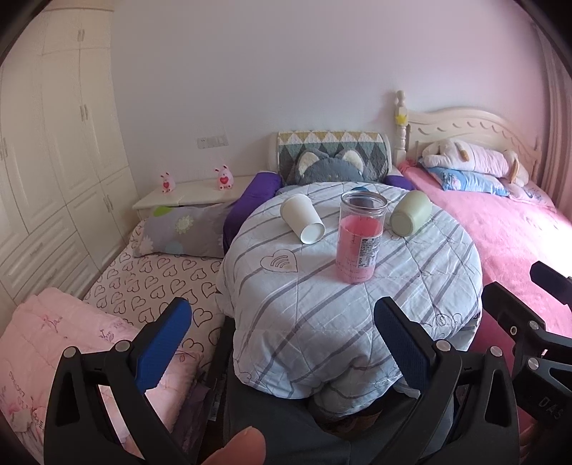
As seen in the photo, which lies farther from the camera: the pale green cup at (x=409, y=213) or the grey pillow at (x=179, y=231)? The grey pillow
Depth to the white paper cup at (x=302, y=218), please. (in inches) 16.5 inches
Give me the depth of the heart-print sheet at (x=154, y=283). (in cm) 98.0 centimetres
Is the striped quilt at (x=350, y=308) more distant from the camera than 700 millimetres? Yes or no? No
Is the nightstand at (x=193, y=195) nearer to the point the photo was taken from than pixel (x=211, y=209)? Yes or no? No
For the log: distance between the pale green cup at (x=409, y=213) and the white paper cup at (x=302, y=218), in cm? 22.2 centimetres
